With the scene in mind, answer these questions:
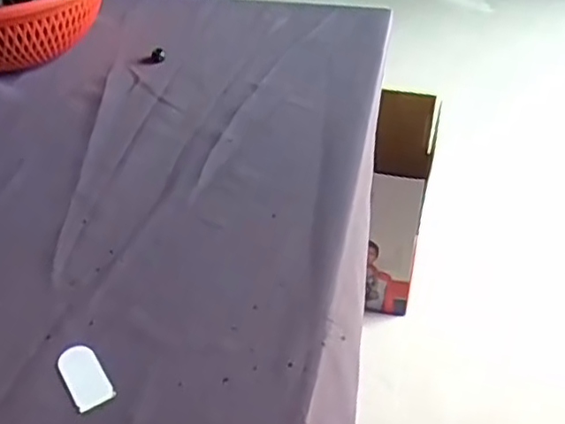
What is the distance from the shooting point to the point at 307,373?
426mm

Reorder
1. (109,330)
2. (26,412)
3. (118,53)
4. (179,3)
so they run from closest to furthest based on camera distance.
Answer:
(26,412)
(109,330)
(118,53)
(179,3)

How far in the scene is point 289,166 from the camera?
1.893 feet

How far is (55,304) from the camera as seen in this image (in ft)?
1.499

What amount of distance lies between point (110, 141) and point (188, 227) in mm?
131

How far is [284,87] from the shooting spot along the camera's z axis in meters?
0.669

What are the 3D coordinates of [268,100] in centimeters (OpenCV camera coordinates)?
(-1.4, -11.0, 65.9)

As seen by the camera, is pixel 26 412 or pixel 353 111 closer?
pixel 26 412

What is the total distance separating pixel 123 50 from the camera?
2.357 ft

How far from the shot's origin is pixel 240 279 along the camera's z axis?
48.7cm

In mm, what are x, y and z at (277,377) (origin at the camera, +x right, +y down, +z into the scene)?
(-3, 104, 423)

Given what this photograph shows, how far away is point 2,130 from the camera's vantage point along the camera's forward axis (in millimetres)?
611

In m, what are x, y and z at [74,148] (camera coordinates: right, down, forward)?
(-0.187, -0.057, 0.596)

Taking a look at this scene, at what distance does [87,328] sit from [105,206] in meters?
0.121

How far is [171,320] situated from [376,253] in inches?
26.15

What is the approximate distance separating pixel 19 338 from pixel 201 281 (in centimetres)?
12.7

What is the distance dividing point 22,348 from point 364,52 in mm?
417

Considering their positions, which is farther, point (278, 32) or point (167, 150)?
point (278, 32)

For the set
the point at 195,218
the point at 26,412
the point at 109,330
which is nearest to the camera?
the point at 26,412

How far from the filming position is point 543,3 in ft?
7.232

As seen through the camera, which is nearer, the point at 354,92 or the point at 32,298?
the point at 32,298

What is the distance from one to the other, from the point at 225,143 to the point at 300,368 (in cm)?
24.9

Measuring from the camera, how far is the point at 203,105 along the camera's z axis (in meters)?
0.649
